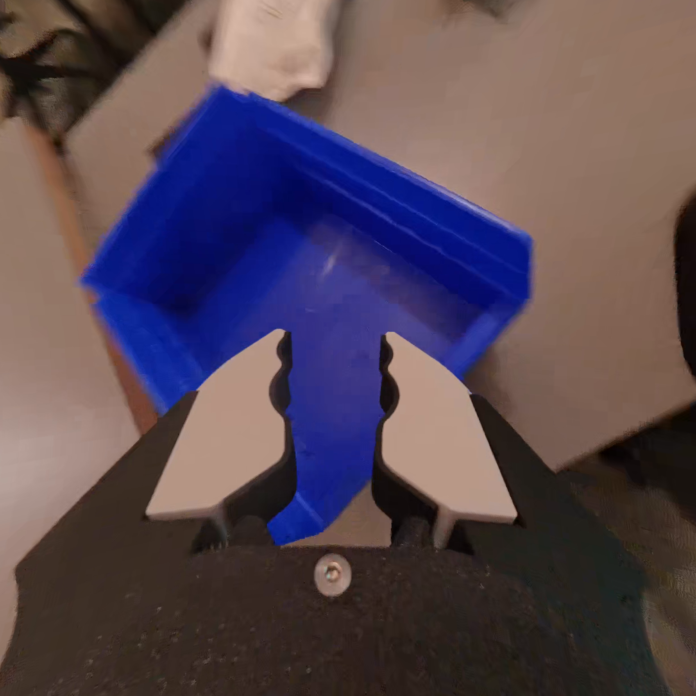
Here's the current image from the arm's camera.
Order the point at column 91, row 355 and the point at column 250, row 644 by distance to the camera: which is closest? the point at column 250, row 644
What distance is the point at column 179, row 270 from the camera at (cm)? approximately 33.7 cm
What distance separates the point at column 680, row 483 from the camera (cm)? approximately 27.2 cm
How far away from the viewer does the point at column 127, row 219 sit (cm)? approximately 26.9 cm
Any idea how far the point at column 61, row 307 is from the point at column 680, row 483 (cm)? approximately 65.9 cm
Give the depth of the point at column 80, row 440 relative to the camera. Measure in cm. approximately 34.0 cm
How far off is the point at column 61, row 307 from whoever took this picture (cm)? approximately 37.4 cm
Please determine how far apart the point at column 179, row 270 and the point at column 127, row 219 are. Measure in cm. approximately 7.4 cm
